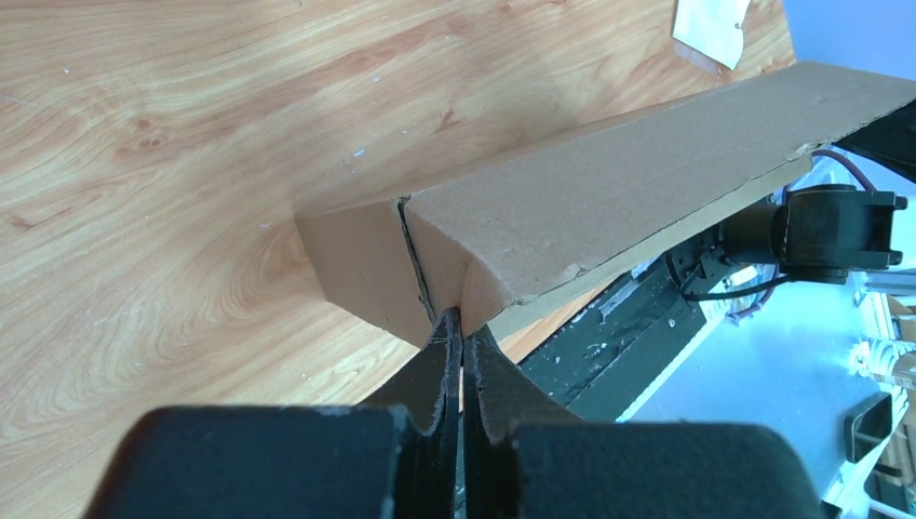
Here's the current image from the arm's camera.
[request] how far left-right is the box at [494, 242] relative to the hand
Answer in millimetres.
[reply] Right by 9 millimeters
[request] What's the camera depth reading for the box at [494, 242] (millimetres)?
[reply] 127 millimeters
